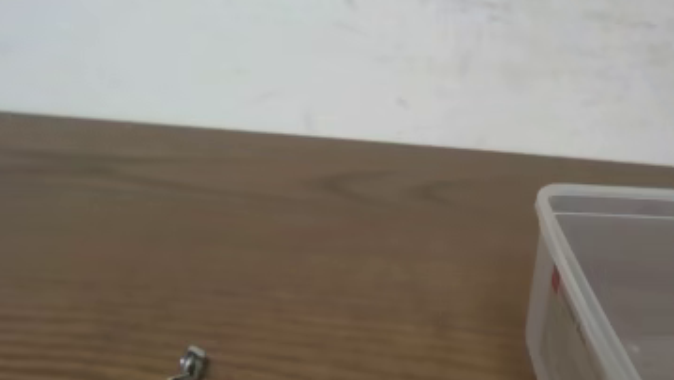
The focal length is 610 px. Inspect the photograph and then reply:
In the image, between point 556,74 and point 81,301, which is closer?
point 81,301

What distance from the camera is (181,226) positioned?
0.468 meters

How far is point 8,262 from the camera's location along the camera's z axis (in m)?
0.425

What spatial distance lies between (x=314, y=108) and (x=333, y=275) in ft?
0.798

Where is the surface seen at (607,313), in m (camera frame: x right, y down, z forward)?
(0.172, 0.078, 0.364)

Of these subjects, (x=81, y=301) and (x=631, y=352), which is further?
(x=81, y=301)

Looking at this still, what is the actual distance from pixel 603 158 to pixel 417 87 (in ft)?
0.690

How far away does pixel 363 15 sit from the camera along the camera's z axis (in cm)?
57.1

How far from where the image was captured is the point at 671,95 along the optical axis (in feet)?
1.877

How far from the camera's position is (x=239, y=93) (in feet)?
2.030

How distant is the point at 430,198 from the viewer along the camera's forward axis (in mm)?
519

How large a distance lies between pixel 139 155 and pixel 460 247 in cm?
29.9

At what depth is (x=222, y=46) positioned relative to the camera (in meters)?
0.601

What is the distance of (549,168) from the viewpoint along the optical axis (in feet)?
1.913

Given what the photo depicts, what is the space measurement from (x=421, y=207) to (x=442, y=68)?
15.5cm

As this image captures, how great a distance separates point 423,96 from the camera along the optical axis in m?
0.599

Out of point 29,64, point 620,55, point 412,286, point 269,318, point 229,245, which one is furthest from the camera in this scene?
point 29,64

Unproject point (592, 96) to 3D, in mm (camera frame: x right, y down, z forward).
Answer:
(252, -93, 581)

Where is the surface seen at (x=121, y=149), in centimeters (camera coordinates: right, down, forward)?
(-18.8, -3.4, 58.4)

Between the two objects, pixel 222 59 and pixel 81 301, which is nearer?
pixel 81 301

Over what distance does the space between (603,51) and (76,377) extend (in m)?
0.504

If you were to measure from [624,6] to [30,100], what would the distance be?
0.567m

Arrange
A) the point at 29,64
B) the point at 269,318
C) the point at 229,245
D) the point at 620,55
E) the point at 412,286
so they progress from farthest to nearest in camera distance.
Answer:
the point at 29,64, the point at 620,55, the point at 229,245, the point at 412,286, the point at 269,318
